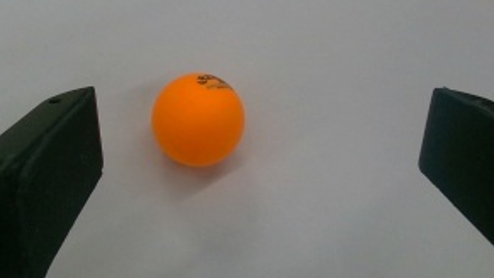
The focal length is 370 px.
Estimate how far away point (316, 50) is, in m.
0.23
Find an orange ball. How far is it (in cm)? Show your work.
Position in the image: (197, 119)
Endpoints: (151, 120), (245, 120)
Span in pixels = 245 - 151 = 94 px
Physical span: about 3.9 cm
Depth = focal length * physical span / span in pixels = 370 * 3.9 / 94 = 15.4 cm
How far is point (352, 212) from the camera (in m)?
0.18
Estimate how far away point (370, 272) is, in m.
0.16
